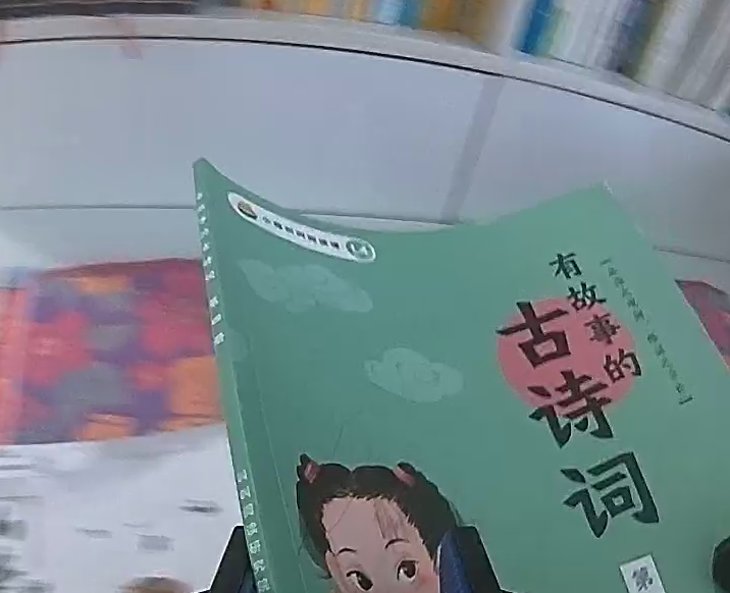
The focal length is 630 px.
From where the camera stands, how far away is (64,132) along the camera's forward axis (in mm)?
503

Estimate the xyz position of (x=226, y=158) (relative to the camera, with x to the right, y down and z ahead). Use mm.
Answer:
(-126, -129, 561)

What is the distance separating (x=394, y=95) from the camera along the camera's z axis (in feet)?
1.823

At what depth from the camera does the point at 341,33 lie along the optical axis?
508mm

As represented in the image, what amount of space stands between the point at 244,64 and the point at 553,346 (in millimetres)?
413

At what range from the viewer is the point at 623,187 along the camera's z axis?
0.670 m

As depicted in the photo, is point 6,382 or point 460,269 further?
point 6,382

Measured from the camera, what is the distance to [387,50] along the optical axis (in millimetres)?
526

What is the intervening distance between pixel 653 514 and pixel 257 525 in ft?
0.371

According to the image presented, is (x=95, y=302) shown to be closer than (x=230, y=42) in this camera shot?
Yes

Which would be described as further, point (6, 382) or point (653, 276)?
point (6, 382)

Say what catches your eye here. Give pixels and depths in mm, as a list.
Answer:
- white bookshelf (591, 81): 578 mm
- thin green book (460, 366): 181 mm

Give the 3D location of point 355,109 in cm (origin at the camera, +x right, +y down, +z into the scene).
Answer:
(-0.8, -17.2, 55.8)

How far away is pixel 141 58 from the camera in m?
0.479

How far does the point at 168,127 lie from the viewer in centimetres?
52.8

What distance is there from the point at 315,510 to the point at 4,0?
0.514 m

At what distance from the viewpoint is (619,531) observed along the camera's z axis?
0.152m

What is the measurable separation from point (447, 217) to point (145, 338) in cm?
35.6
